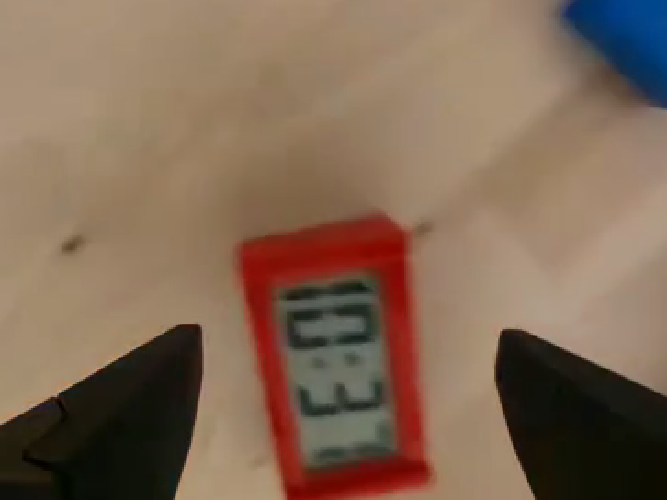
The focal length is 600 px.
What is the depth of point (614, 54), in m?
0.122
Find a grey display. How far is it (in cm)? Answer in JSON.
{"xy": [339, 363], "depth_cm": 12.7}
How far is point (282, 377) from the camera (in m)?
0.127
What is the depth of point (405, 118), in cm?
12.6
